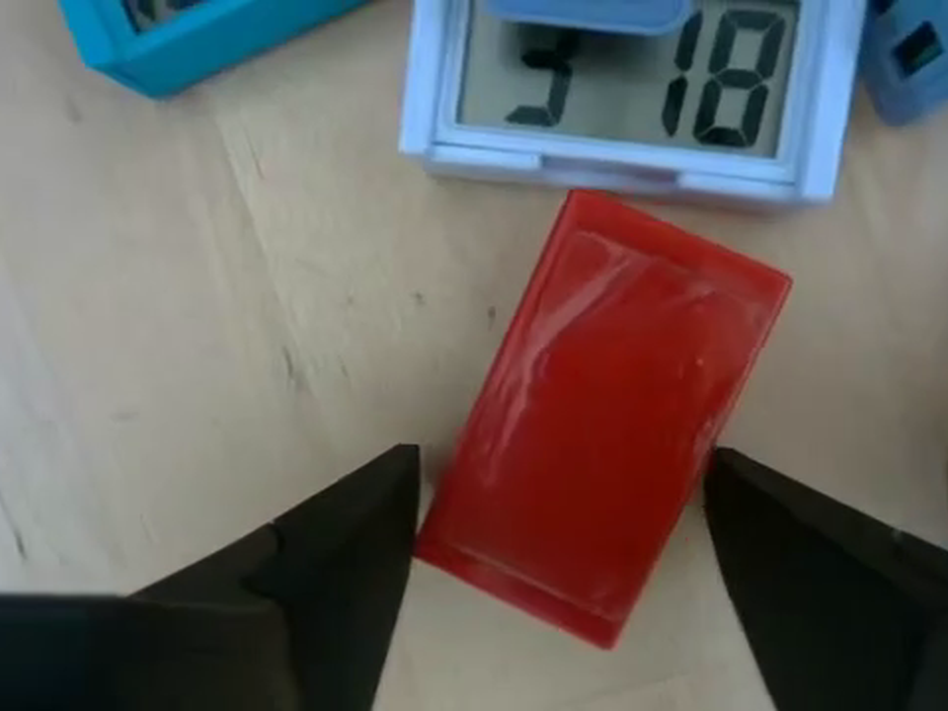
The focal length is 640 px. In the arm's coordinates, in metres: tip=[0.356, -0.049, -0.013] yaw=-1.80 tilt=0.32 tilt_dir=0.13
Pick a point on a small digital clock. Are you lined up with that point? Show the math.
Small digital clock: pixel (631, 83)
Spot straight below the gripper: (560, 473)
Gap right in the picture ≈ 0.010 m
Gap up in the picture ≈ 0.058 m
Picture right, in the arm's axes = (cos(yaw), sin(yaw)) = (cos(-1.80), sin(-1.80)) = (-0.227, -0.974)
Picture up, in the arm's axes = (-sin(yaw), cos(yaw)) = (0.974, -0.227)
Move = gap right × picture right + gap up × picture up = 0.010 × (-0.227, -0.974) + 0.058 × (0.974, -0.227) = (0.054, -0.023) m
Target = tip + move = (0.356, -0.049) + (0.054, -0.023) = (0.410, -0.072) m
Length of the move = √(0.054² + (-0.023)²) = 0.059 m
Lined up (within 0.02 m)? 0.059 ≥ 0.02, so no
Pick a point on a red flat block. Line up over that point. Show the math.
Red flat block: pixel (611, 403)
Spot straight below the gripper: (560, 473)
Gap right in the picture ≈ 0.007 m
Gap up in the picture ≈ 0.015 m
Picture right, in the arm's axes = (cos(yaw), sin(yaw)) = (cos(-1.80), sin(-1.80)) = (-0.227, -0.974)
Picture up, in the arm's axes = (-sin(yaw), cos(yaw)) = (0.974, -0.227)
Move = gap right × picture right + gap up × picture up = 0.007 × (-0.227, -0.974) + 0.015 × (0.974, -0.227) = (0.013, -0.010) m
Target = tip + move = (0.356, -0.049) + (0.013, -0.010) = (0.369, -0.059) m
Length of the move = √(0.013² + (-0.010)²) = 0.016 m
Lined up before moving (within 0.02 m)? 0.016 < 0.02, so yes
